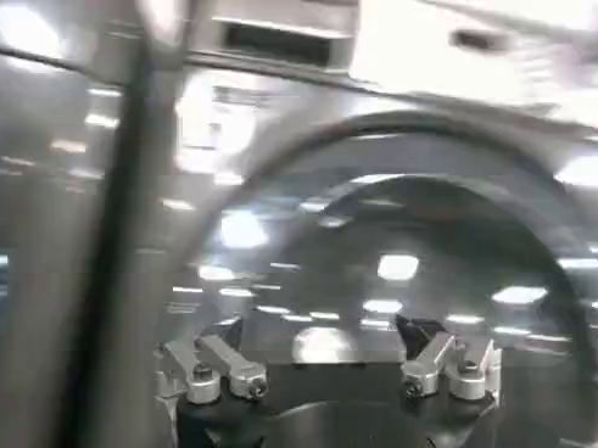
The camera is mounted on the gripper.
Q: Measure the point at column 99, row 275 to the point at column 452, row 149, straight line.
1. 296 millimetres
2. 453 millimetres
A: 2
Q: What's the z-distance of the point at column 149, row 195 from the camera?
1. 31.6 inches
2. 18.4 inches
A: 2
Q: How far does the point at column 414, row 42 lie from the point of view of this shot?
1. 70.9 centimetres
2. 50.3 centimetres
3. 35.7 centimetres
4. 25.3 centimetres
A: 2
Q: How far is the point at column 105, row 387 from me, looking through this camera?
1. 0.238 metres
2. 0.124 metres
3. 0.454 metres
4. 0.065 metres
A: 3
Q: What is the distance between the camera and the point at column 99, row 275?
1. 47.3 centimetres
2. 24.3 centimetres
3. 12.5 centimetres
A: 1
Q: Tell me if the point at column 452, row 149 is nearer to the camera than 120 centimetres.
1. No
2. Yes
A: 2
